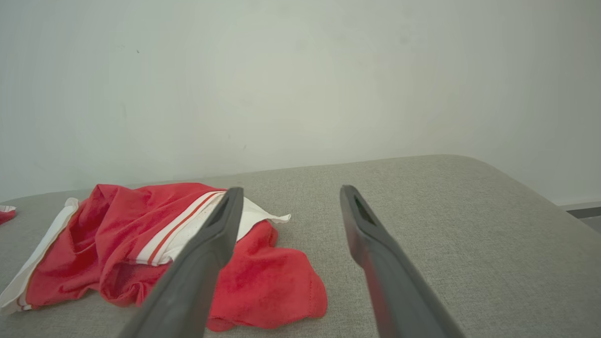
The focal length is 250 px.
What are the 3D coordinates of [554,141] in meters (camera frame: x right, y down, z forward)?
(0.637, -0.071, 0.593)

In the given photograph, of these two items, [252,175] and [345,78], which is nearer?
[252,175]

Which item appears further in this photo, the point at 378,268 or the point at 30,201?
the point at 30,201

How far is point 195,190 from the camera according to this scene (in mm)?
320

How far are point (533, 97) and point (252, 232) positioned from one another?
0.71m

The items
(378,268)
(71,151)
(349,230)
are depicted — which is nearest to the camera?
(378,268)

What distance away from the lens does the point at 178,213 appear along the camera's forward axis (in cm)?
26.9

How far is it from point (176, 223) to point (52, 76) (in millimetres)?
613

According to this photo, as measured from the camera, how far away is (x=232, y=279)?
7.63 inches

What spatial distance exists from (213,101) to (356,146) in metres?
0.36

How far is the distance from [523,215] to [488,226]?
0.06 meters

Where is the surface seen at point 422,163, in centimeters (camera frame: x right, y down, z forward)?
(22.1, -1.0, 44.1)

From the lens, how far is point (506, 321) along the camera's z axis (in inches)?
6.94

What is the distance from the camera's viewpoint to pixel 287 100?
0.57m

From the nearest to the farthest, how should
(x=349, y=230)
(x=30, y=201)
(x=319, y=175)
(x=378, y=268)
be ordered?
(x=378, y=268), (x=349, y=230), (x=319, y=175), (x=30, y=201)

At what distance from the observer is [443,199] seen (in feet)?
1.06

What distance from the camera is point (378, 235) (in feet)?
0.27

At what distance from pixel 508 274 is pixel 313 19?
0.53m

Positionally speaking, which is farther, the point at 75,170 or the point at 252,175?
the point at 75,170

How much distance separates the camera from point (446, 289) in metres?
0.20

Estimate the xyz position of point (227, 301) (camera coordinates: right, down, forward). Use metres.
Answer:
(-0.059, 0.106, 0.186)

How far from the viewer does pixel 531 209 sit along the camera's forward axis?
0.970 feet

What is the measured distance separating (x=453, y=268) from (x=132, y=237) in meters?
0.31
